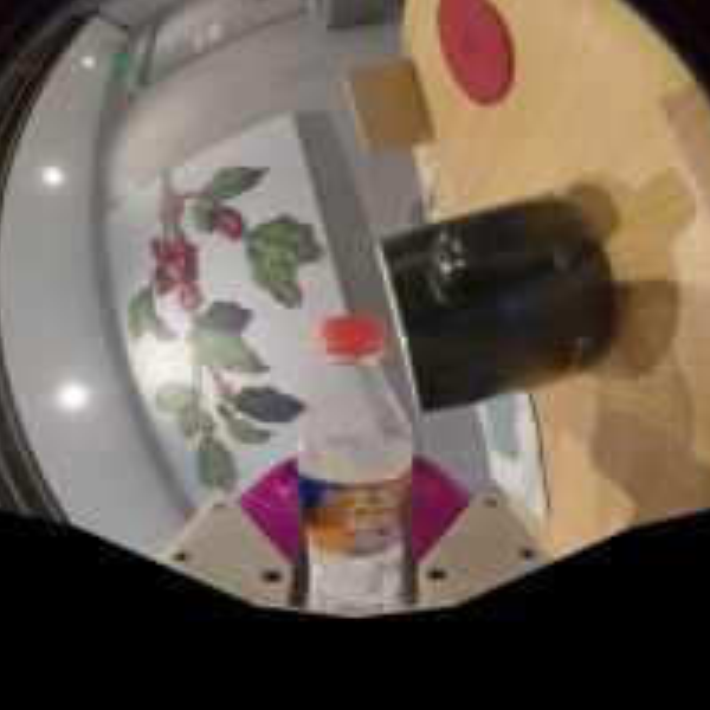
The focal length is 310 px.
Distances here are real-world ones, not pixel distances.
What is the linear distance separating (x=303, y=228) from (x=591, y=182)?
119.0 cm

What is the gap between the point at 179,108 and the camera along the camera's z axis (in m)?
1.100

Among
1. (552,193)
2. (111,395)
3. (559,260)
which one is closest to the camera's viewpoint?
(559,260)

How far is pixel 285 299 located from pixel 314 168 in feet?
1.918

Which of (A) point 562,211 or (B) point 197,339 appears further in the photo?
(B) point 197,339

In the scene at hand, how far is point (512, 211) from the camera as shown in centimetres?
11.8

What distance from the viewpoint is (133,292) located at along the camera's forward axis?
1.278m

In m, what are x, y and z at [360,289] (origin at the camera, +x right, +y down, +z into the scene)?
(0.022, -0.265, 1.239)

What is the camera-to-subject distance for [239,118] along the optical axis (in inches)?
43.84

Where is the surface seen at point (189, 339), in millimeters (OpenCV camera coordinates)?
(-763, -65, 1293)

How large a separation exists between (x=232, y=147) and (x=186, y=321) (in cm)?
84.2

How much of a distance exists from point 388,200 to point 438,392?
121.8 centimetres

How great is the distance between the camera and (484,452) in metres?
1.370

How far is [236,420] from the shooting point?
1.353 metres

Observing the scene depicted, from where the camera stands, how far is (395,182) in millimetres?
1137

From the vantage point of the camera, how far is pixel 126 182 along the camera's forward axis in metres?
1.201

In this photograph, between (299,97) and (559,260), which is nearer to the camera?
(559,260)

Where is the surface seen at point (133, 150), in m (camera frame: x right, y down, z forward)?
(-1.346, -1.194, 1.159)

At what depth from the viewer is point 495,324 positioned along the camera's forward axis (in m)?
0.114

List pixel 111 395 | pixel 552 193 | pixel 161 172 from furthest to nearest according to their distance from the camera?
pixel 111 395 → pixel 161 172 → pixel 552 193

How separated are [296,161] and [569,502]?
4.535 feet

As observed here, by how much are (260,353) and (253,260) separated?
39.0 cm

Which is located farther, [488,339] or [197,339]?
[197,339]
